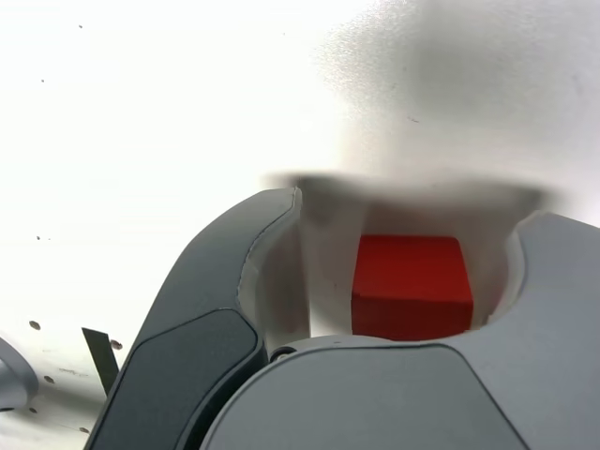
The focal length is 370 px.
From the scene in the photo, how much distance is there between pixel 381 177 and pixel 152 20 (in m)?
0.10

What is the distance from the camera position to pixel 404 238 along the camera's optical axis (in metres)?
0.15

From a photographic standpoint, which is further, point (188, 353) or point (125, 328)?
point (125, 328)

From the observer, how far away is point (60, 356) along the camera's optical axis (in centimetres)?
27.2

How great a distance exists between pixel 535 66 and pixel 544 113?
0.02 meters

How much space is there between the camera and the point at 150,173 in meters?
0.17

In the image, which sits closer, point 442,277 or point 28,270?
point 442,277

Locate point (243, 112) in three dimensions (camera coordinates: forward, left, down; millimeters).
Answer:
(145, 21, -45)

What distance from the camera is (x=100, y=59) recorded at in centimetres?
14.7

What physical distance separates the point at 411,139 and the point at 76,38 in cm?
13.8

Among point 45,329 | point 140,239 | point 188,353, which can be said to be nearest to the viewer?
point 188,353

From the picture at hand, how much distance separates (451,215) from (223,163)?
98mm

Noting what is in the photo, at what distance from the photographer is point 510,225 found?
0.474ft

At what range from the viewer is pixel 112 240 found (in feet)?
0.65

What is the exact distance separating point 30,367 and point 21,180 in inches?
7.16

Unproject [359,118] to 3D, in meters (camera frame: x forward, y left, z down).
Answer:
(0.136, -0.023, -0.040)

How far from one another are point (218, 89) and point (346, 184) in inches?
2.48

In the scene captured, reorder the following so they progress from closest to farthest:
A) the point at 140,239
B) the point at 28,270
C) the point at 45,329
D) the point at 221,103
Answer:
the point at 221,103
the point at 140,239
the point at 28,270
the point at 45,329

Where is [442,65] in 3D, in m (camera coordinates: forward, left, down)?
(0.122, -0.049, -0.054)

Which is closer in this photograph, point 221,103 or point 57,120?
point 221,103

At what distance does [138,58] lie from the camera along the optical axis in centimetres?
14.3

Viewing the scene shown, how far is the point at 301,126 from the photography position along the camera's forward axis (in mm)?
143

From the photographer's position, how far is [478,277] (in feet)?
0.52
